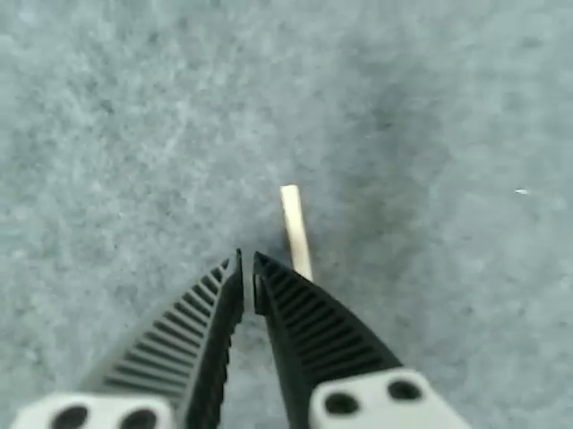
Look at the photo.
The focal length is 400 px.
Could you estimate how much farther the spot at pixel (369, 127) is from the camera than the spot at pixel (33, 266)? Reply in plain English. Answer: It's 0.9 inches farther away.
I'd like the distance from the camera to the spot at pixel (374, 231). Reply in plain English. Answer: Roughly 6.2 inches.
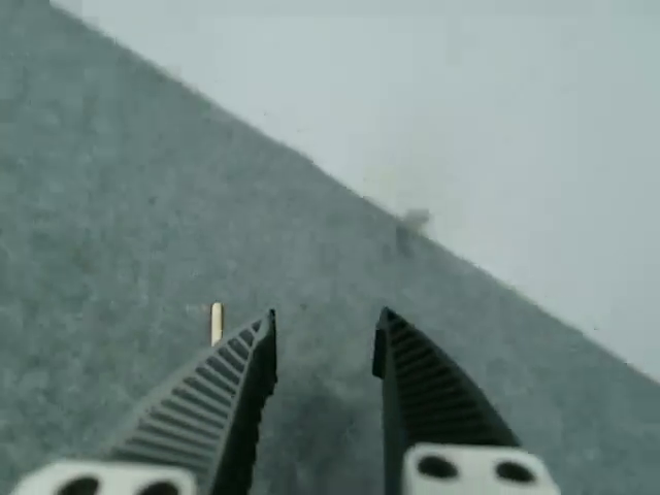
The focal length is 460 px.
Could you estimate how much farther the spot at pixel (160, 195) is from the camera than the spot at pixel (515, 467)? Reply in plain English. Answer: It's 9.6 inches farther away.
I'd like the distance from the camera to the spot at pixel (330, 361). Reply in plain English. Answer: Roughly 11.7 inches.
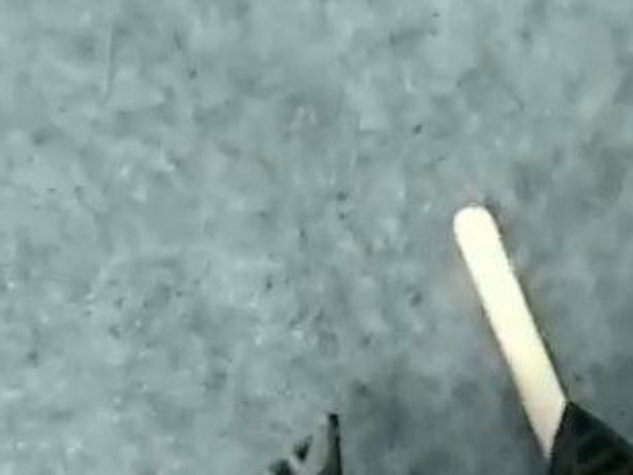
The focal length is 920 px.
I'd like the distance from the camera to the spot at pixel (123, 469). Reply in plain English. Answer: Roughly 5.3 inches.
